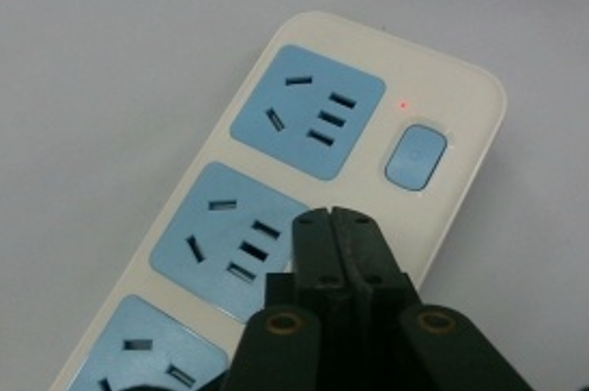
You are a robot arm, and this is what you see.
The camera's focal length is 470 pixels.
**Question:** Along the camera axes (x forward, y right, z down), how far is the blue switch from the camera in each direction? Give signed values in cm.
**Answer:** (12.1, 3.2, -1.2)

**Question:** In the camera's frame, with x forward, y right, z down, what is the (x, y, z) position of the power strip in cm?
**Answer:** (12.6, 1.8, -2.3)

